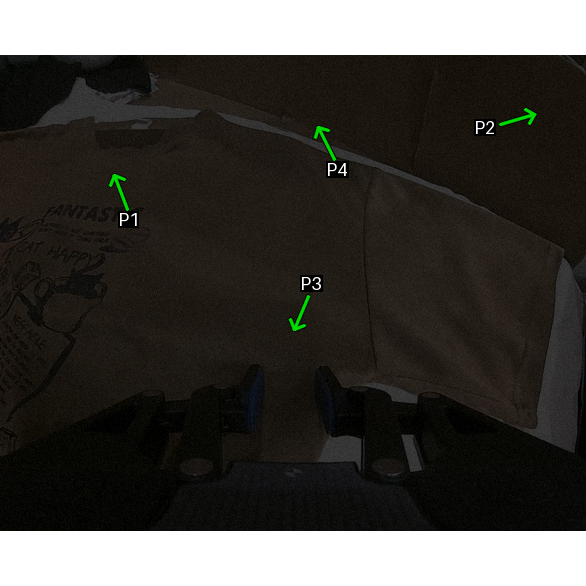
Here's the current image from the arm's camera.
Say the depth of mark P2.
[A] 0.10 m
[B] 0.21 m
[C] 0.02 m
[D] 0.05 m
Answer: [B] 0.21 m
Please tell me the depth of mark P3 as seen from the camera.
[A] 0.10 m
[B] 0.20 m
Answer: [B] 0.20 m
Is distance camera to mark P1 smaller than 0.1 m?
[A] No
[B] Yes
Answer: [A] No
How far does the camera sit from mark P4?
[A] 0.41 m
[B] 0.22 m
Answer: [A] 0.41 m
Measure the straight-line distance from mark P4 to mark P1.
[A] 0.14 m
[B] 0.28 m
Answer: [B] 0.28 m
